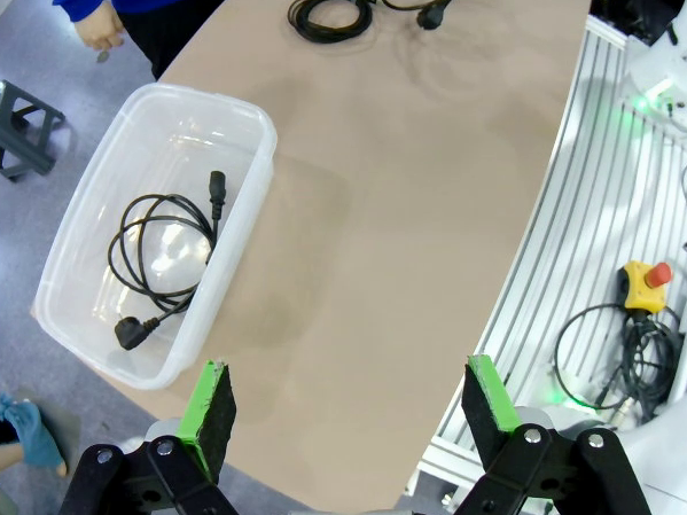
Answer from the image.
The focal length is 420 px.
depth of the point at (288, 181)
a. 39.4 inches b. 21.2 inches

b.

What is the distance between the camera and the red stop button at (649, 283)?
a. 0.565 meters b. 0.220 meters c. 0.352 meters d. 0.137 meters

a.

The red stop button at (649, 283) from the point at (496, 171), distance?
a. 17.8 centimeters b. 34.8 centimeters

b.

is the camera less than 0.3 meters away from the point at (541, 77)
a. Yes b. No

b.

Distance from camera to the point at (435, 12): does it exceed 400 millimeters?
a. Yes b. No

a.

